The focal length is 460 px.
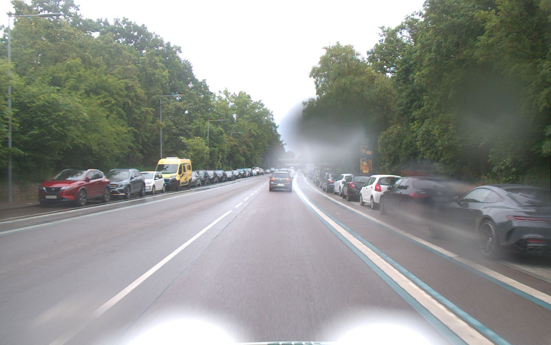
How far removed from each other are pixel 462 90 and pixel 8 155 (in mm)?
23957

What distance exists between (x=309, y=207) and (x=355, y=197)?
6509 millimetres

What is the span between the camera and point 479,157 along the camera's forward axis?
27.2 meters

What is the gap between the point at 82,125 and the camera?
27967mm

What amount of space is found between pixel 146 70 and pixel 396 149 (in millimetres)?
26762

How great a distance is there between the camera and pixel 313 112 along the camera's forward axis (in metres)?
43.3

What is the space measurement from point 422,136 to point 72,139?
21611 mm

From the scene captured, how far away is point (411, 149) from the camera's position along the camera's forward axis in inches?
1537

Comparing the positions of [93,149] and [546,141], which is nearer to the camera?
[546,141]

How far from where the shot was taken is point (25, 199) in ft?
75.5

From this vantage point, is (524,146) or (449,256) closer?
(449,256)

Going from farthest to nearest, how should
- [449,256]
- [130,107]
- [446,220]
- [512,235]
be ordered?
1. [130,107]
2. [446,220]
3. [449,256]
4. [512,235]

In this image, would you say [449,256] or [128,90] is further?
[128,90]

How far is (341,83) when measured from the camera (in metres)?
40.9

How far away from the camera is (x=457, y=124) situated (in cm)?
2893

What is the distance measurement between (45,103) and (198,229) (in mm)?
15133

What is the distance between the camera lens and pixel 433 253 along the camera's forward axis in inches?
357

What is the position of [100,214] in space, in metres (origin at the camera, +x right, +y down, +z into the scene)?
(-6.48, 1.55, 16.70)

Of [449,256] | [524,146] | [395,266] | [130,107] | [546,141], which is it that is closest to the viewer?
[395,266]

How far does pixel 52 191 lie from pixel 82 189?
4.55 feet

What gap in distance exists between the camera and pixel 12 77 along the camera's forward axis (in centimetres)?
1756

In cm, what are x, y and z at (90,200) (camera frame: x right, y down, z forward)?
(-896, 137, 2191)

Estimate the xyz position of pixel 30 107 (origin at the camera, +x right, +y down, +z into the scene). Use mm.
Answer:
(-11991, -2851, 22265)
